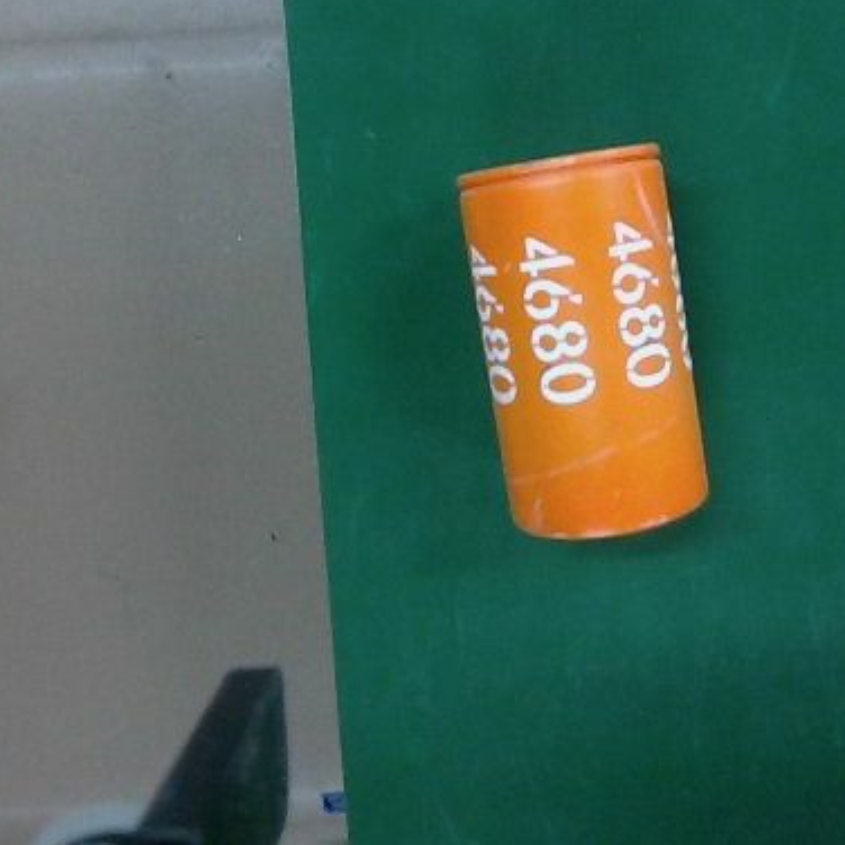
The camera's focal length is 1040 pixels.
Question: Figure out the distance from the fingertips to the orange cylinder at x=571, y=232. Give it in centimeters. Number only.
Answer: 9.4

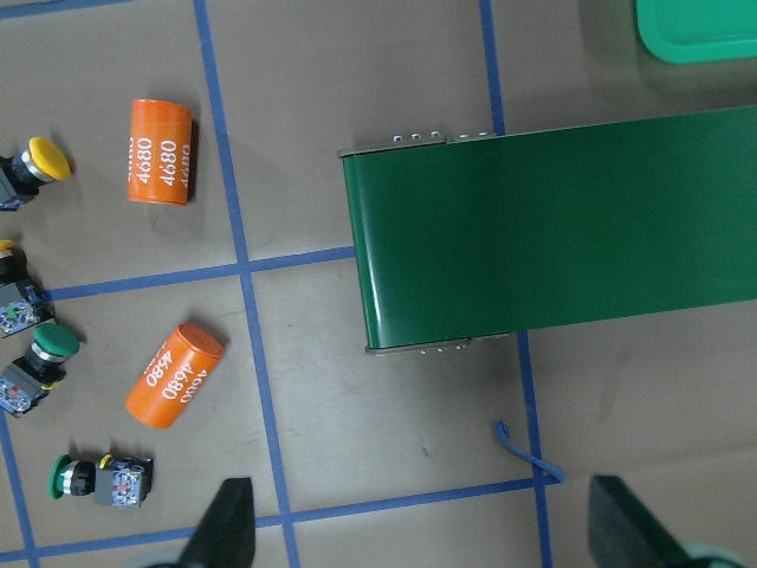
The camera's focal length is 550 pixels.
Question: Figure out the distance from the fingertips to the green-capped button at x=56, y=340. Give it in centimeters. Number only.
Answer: 41.7

